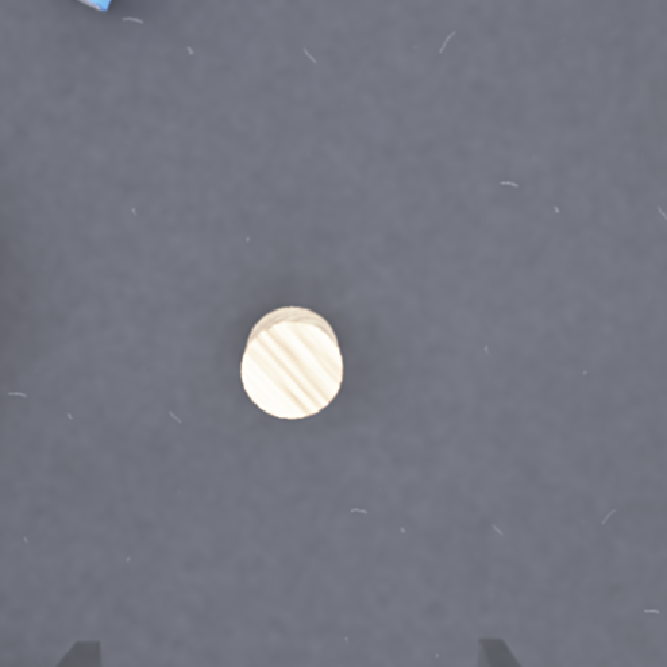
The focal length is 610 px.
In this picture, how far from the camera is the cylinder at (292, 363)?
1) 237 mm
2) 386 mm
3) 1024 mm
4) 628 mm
1) 237 mm
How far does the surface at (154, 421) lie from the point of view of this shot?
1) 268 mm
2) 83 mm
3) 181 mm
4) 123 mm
1) 268 mm
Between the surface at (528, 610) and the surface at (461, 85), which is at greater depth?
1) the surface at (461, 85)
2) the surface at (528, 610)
2) the surface at (528, 610)
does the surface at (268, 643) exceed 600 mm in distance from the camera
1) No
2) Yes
1) No
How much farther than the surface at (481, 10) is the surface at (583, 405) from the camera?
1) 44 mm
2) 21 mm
1) 44 mm
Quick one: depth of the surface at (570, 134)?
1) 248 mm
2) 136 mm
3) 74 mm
1) 248 mm
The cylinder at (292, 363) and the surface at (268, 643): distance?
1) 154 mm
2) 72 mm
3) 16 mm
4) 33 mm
1) 154 mm
